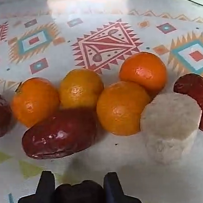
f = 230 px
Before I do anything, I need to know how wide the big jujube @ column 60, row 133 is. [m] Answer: 0.027 metres
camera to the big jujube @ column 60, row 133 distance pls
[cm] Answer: 12.9 centimetres
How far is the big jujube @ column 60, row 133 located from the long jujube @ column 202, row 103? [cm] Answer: 8.6 centimetres
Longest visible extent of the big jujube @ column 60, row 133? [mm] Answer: 49 millimetres
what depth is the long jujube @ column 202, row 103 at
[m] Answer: 0.120 metres
